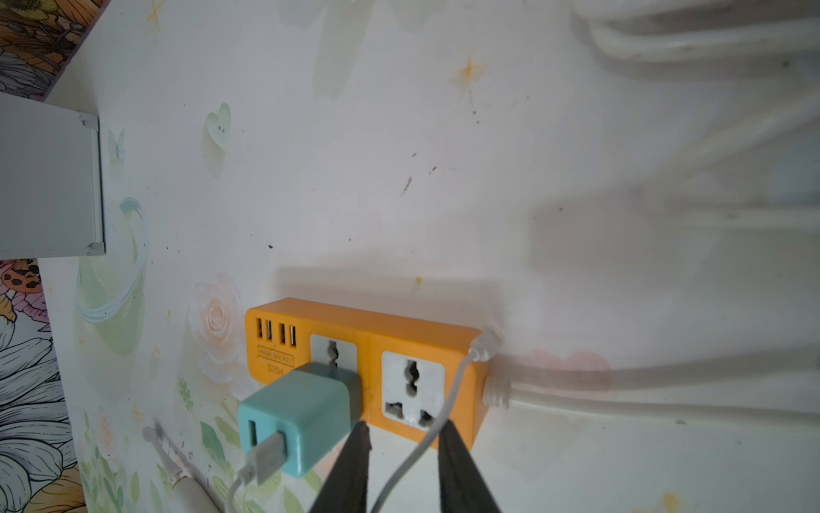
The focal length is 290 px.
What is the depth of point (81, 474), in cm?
56.9
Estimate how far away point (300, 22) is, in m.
0.192
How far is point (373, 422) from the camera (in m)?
0.156
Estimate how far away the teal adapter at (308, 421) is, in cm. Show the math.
Physical size ≈ 4.3 cm
Opposite edges: (272, 383), (333, 447)
Size in pixels = √((333 - 272)² + (447 - 383)²) = 88 px
Distance = focal length · physical size / size in pixels = 290 · 4.3 / 88 = 14.2 cm
